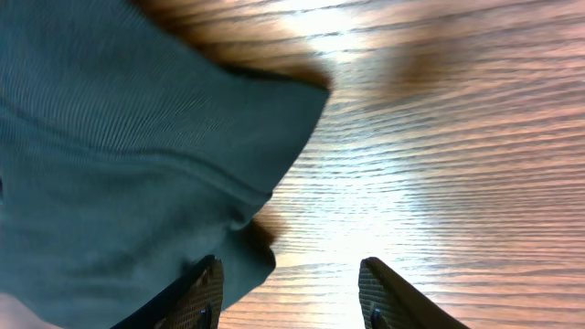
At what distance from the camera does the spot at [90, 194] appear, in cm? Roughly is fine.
19
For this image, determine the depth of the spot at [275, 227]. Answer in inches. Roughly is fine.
7
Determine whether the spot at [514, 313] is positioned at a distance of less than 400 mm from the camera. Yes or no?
yes
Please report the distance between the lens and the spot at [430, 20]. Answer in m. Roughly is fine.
0.11
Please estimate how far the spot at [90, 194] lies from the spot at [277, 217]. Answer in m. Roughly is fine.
0.12
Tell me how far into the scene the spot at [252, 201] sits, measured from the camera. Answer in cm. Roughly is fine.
17
